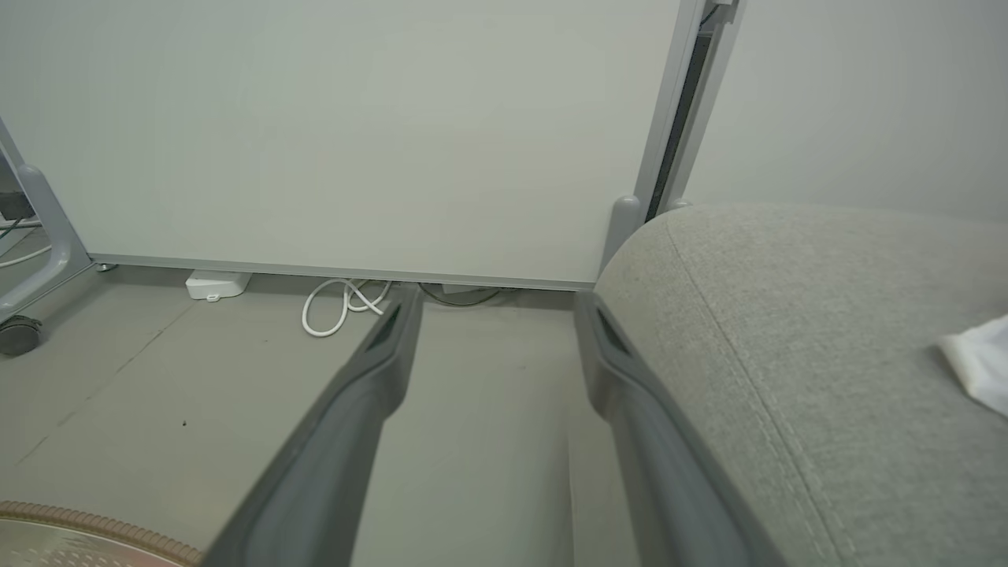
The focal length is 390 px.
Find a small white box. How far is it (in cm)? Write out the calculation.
Pixel: (211, 286)
Edges: (186, 284), (244, 288)
Apparent size = sqrt((244 - 186)**2 + (288 - 284)**2) = 58 px
True size ~ 10.0 cm
Depth = focal length * true size / apparent size = 390 * 10.0 / 58 = 67.2 cm
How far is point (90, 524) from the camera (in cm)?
25.5
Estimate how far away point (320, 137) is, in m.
0.540
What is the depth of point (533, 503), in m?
0.441
